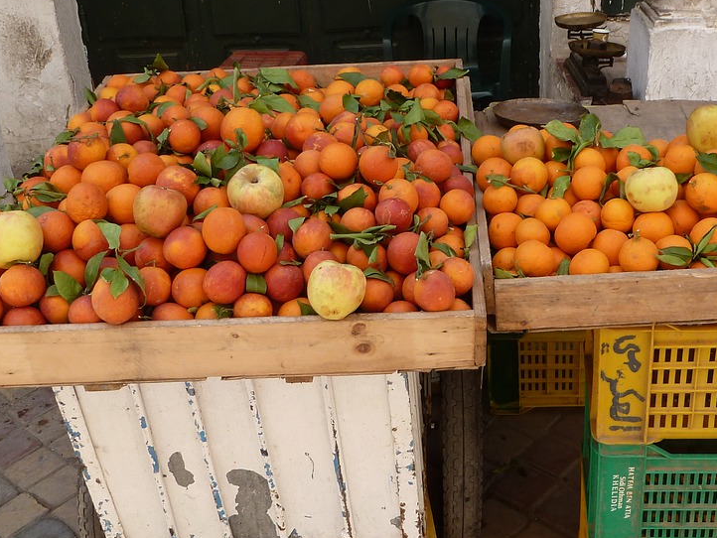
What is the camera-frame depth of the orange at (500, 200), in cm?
254.7
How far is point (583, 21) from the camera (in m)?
5.570
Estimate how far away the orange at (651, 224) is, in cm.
238.3
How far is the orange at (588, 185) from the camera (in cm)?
254.5
